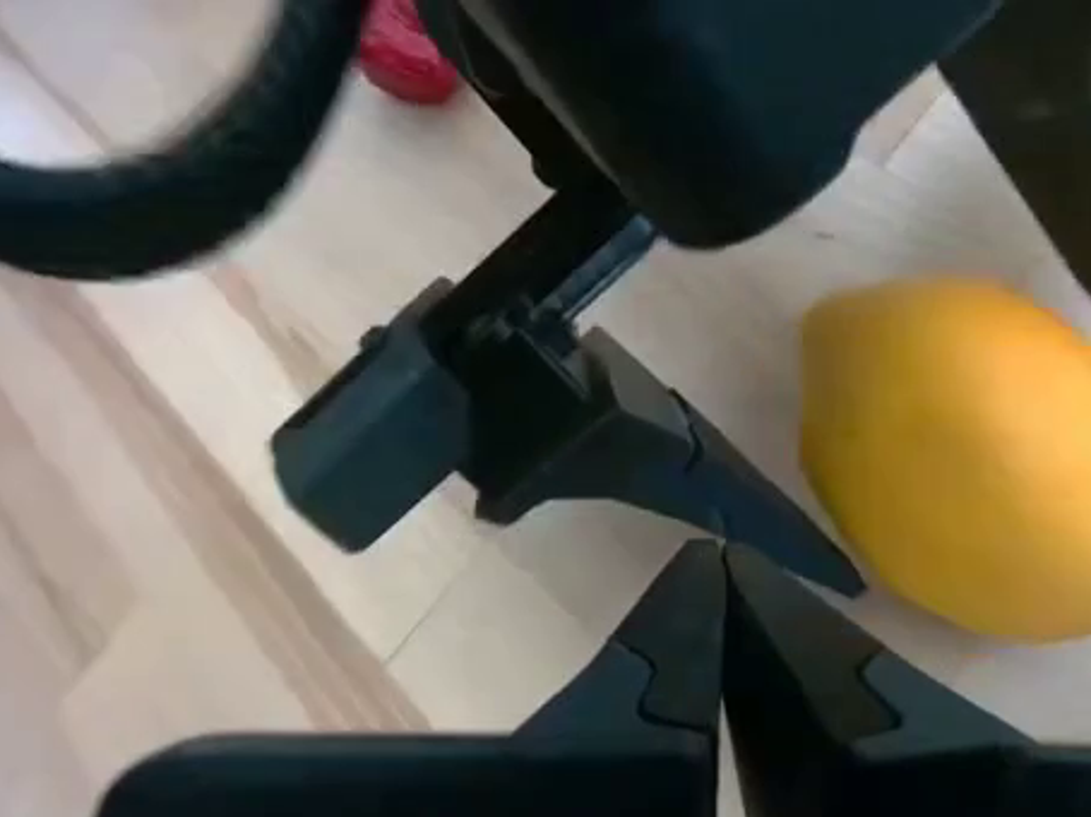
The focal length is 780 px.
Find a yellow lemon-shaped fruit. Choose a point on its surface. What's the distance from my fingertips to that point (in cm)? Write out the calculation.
Where the fingertips would meet: at (728, 568), depth: about 10.9 cm
Yellow lemon-shaped fruit: at (998, 469), depth: about 12.7 cm
Forward = object depth - fingertip depth = 12.7 - 10.9 = 1.8 cm
Right of the fingertips: about 4.6 cm
Down from the fingertips: about -1.3 cm
Distance = sqrt(forward^2 + right^2 + down^2) = sqrt(1.8^2 + 4.6^2 + (-1.3)^2) = 5.1 cm
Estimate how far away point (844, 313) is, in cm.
14.9
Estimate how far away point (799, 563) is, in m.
0.149
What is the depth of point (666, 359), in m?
0.207
